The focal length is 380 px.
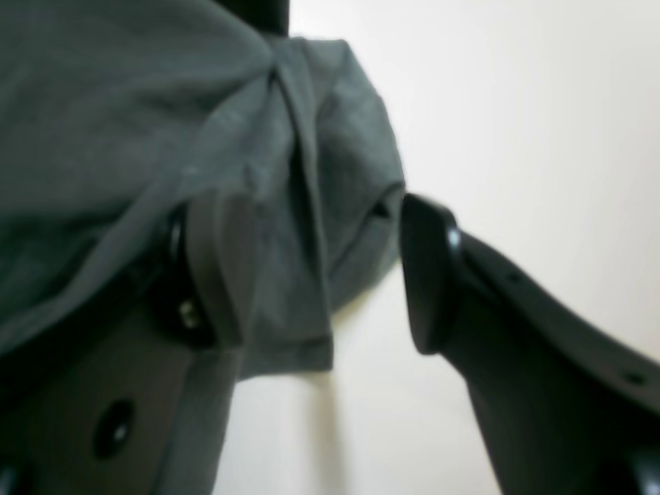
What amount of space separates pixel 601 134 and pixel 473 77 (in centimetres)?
10.2

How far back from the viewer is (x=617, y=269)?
0.248 meters

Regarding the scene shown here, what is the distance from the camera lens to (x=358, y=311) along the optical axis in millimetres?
193

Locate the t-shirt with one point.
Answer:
[298, 206]

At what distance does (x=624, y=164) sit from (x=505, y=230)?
0.110m

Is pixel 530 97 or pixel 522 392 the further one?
pixel 530 97

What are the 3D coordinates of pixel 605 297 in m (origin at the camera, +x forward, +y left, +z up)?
(0.244, -0.175, -0.032)

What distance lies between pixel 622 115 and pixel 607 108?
0.015m

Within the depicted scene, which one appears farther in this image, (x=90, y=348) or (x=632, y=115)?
(x=632, y=115)

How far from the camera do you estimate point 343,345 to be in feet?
0.622

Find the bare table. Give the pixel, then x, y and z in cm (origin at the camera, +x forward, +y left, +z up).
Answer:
(576, 150), at (24.0, -15.5, 6.1)

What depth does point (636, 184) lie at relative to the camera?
0.840 feet

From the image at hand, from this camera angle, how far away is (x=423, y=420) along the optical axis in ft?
0.654

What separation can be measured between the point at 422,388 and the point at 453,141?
134mm

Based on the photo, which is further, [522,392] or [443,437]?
[443,437]

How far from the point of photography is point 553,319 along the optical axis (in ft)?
0.212

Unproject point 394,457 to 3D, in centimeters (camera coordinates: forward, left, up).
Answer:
(19.4, -3.3, -10.6)

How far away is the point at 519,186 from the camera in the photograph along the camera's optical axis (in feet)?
0.737

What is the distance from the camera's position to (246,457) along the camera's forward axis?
0.567ft
